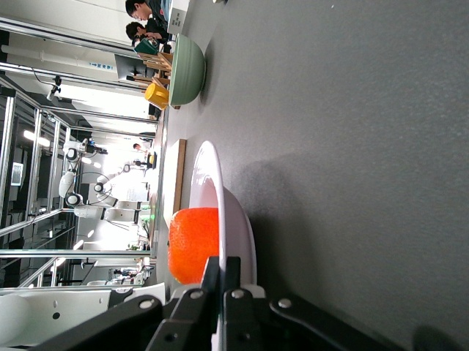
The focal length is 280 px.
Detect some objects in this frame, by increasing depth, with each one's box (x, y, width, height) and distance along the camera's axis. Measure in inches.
- orange fruit: [169, 208, 50, 76], 8.1 in
- green bowl: [169, 34, 37, 72], 19.3 in
- yellow cup: [144, 83, 25, 27], 38.0 in
- wooden block: [146, 62, 25, 9], 40.3 in

